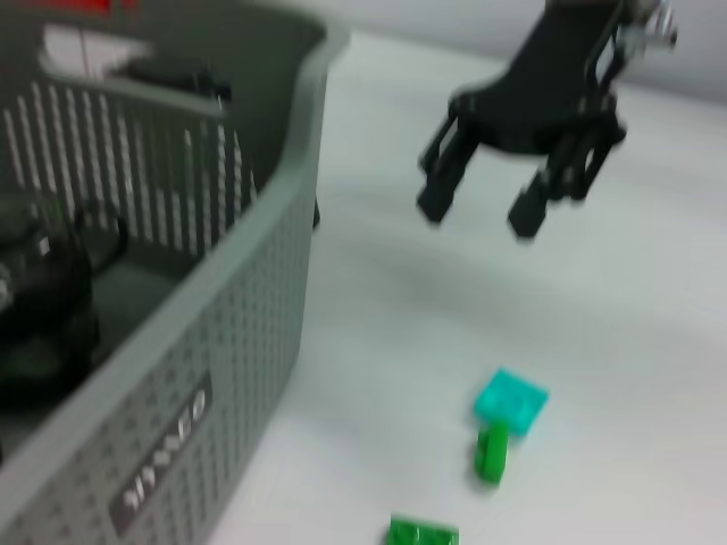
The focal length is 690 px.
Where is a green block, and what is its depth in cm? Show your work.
Position in the image: (491, 457)
Edges: (488, 482), (494, 422)
Apparent span = √((494 - 488)² + (482 - 422)²) = 60 px
Actual span ≈ 3.1 cm
Depth = focal length × actual span / apparent span = 690 × 3.1 / 60 = 35.6 cm
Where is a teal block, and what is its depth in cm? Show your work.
Position in the image: (514, 402)
Edges: (484, 390), (537, 416)
Apparent span = √((537 - 484)² + (416 - 390)²) = 59 px
Actual span ≈ 3.1 cm
Depth = focal length × actual span / apparent span = 690 × 3.1 / 59 = 36.3 cm
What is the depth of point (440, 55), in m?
0.808
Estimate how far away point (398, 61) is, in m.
0.779
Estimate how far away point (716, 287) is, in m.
0.498
